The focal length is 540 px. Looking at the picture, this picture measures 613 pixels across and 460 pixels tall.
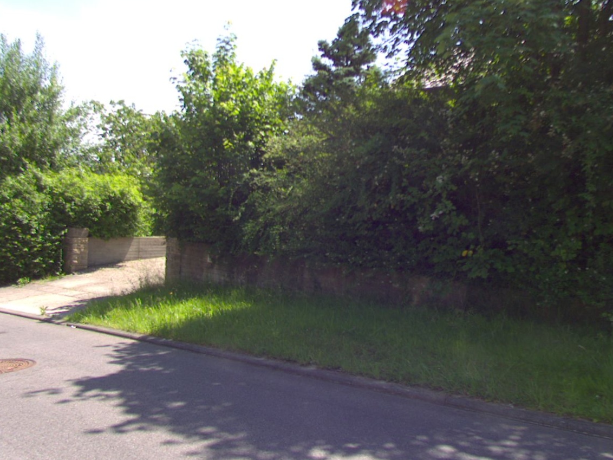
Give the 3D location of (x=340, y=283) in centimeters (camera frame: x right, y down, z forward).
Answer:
(59, 88, 925)

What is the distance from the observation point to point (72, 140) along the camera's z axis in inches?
741

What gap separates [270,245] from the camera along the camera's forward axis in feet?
32.5

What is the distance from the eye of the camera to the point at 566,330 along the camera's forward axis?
6.65 meters

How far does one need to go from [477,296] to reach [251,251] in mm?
4323

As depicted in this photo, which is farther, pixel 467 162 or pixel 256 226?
pixel 256 226

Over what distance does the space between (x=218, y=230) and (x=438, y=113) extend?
16.2ft

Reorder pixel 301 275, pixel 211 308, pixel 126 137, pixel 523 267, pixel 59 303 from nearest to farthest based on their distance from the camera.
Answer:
1. pixel 523 267
2. pixel 211 308
3. pixel 301 275
4. pixel 59 303
5. pixel 126 137

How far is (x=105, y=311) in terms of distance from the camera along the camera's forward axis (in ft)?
31.3

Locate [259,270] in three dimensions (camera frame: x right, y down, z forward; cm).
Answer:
(-92, 77, 1058)

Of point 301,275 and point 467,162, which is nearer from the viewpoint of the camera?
point 467,162

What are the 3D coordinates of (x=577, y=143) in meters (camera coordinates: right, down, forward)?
(3.47, -1.07, 7.07)

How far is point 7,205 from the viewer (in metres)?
15.5

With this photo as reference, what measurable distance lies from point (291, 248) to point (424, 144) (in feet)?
10.1

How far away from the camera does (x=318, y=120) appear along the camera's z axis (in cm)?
901

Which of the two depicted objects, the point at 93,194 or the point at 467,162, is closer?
the point at 467,162

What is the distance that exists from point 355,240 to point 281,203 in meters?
1.46

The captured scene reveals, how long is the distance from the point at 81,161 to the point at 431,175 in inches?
631

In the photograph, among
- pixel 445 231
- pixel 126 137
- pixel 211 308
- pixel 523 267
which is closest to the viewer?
pixel 523 267

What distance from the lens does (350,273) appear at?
9176mm

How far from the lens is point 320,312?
784cm

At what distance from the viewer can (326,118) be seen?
920 cm

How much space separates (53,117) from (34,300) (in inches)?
327
